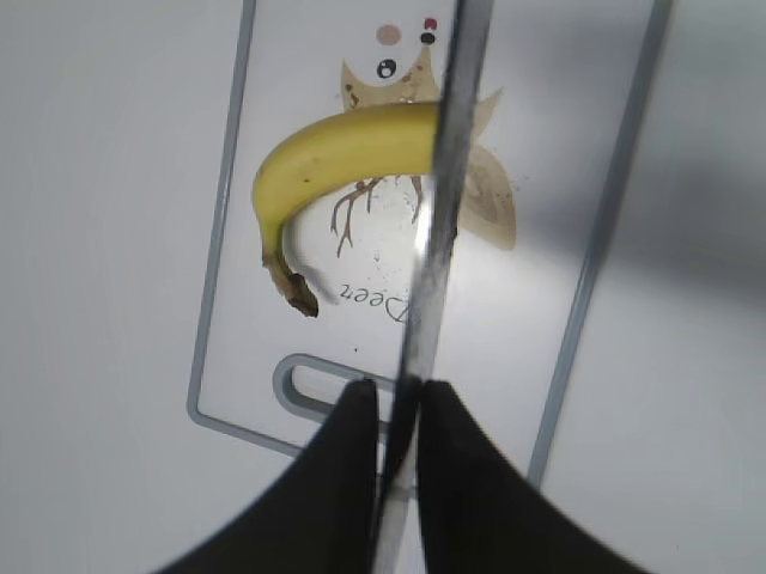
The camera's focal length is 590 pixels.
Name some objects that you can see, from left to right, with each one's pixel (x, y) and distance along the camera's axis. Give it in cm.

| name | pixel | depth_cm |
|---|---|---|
| yellow banana | [328, 154] | 30.3 |
| white plastic tray | [572, 77] | 29.6 |

